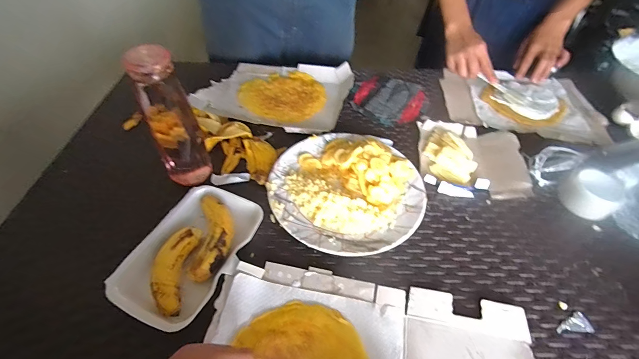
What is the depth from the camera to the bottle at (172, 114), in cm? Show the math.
Edge pixels: (139, 44), (196, 186)
Real span across the view ~ 20.3 cm
Span in pixels = sqrt((196 - 139)**2 + (186 - 44)**2) = 153 px
Focal length ~ 320 px
Distance from the camera = focal length * real span / span in pixels = 320 * 20.3 / 153 = 42.5 cm
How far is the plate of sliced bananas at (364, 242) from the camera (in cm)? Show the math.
Edge pixels: (266, 194), (426, 194)
Real span across the view ~ 23.4 cm
Span in pixels = 426 - 266 = 160 px
Distance from the camera = focal length * real span / span in pixels = 320 * 23.4 / 160 = 46.8 cm
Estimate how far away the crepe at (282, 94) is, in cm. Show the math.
Edge pixels: (239, 102), (325, 89)
Real span across the view ~ 17.6 cm
Span in pixels = sqrt((325 - 239)**2 + (102 - 89)**2) = 87 px
Distance from the camera = focal length * real span / span in pixels = 320 * 17.6 / 87 = 64.7 cm
